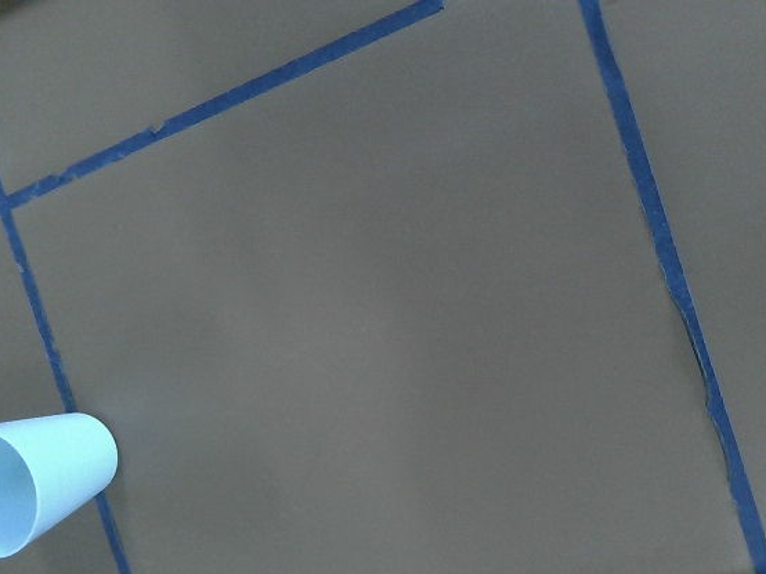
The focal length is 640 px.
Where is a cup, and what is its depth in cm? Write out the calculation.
Location: (68, 457)
Edges: (23, 419), (39, 536)
Size in the image = √((39 − 23)² + (536 − 419)²) = 118 px
Real size ≈ 7.1 cm
Distance = focal length × real size / size in the image = 640 × 7.1 / 118 = 38.5 cm
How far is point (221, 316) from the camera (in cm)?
40.6
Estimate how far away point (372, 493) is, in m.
0.393
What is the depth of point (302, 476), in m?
0.404
